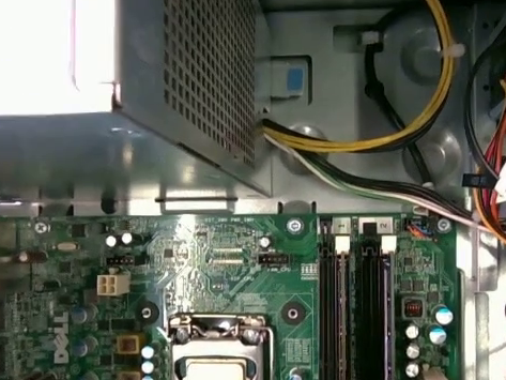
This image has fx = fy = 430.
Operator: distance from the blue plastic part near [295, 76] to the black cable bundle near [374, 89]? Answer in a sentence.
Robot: The distance separating the blue plastic part near [295, 76] and the black cable bundle near [374, 89] is roughly 4.2 cm.
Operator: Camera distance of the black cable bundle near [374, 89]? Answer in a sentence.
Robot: From the lens, the black cable bundle near [374, 89] is about 21.6 cm away.
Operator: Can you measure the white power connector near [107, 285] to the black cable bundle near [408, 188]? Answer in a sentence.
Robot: Measured point to point, the white power connector near [107, 285] and the black cable bundle near [408, 188] are 15.3 cm apart.
